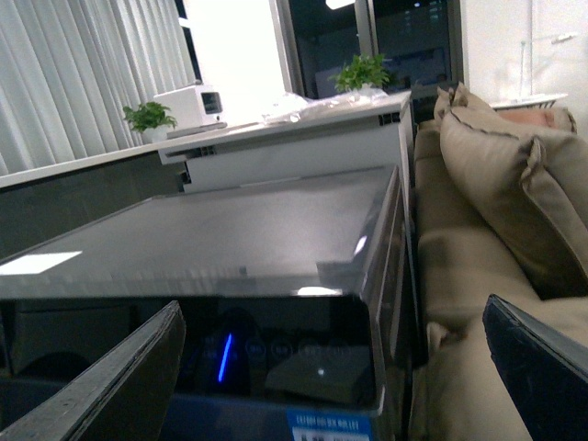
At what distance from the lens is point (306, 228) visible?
458 mm

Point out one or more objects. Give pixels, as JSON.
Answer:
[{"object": "small blue light", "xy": [224, 357]}]

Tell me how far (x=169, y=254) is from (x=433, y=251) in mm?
493

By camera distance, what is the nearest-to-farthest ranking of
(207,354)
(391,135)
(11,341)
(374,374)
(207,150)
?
(374,374)
(207,354)
(11,341)
(391,135)
(207,150)

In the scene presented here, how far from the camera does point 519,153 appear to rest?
0.53m

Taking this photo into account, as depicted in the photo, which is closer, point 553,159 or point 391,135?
point 553,159

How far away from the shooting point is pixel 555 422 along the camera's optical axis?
0.07m

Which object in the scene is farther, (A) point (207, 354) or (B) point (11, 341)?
(B) point (11, 341)

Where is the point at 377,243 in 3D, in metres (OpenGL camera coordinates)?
(0.081, -0.019, -0.359)

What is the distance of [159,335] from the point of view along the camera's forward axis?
8.6 centimetres

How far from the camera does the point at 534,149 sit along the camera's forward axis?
512 millimetres

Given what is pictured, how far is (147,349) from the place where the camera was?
8.0 centimetres

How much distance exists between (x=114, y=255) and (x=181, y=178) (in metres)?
0.50

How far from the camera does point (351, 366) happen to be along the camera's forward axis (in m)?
0.28

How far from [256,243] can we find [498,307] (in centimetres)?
36.0

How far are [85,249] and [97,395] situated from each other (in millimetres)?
586

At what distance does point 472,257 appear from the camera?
63.4cm

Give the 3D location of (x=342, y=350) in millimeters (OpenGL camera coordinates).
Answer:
(37, -96, -280)
